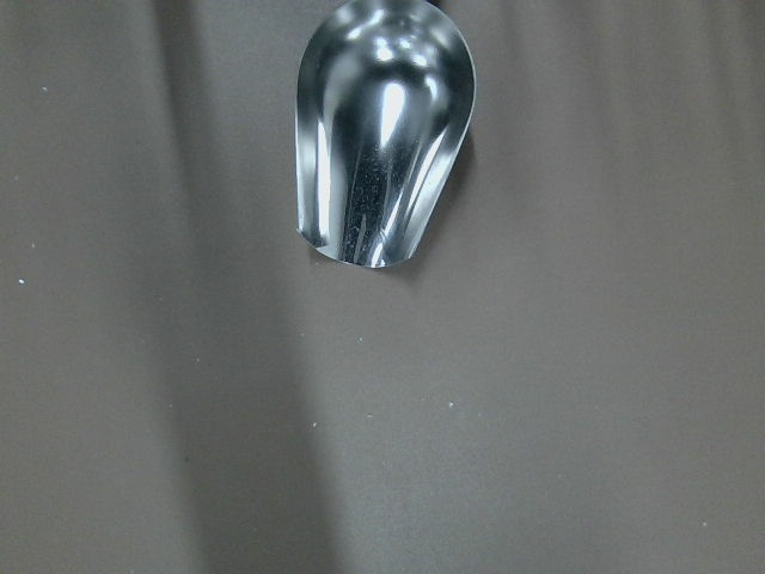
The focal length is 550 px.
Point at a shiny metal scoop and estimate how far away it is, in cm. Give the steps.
Pixel: (386, 84)
Edges: (297, 133), (464, 133)
Span in pixels = 464 - 297 = 167 px
Actual span ≈ 9.3 cm
Distance from the camera = focal length * actual span / span in pixels = 550 * 9.3 / 167 = 30.6 cm
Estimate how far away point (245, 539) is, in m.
0.345
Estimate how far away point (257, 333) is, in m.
0.338
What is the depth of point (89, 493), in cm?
34.4
